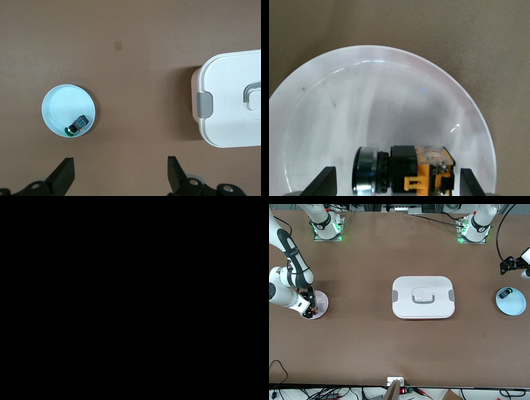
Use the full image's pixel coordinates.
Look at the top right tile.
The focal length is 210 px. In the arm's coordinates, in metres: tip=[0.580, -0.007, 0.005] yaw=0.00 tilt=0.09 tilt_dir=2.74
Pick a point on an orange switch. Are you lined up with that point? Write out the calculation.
Orange switch: at (405, 174)
Where the gripper would land: (400, 173)
Offset right in the picture ≈ 0.007 m
Offset up in the picture ≈ 0.012 m
Picture right, in the arm's axes = (cos(yaw), sin(yaw)) = (cos(0.00), sin(0.00)) = (1.000, 0.000)
Picture up, in the arm's axes = (-sin(yaw), cos(yaw)) = (0.000, 1.000)
Move = offset right × picture right + offset up × picture up = 0.007 × (1.000, 0.000) + 0.012 × (0.000, 1.000) = (0.007, 0.012) m
New position = tip + move = (0.580, -0.007) + (0.007, 0.012) = (0.587, 0.005) m
Length of the move = √(0.007² + 0.012²) = 0.014 m
Lined up (within 0.02 m)? 0.014 < 0.02, so yes
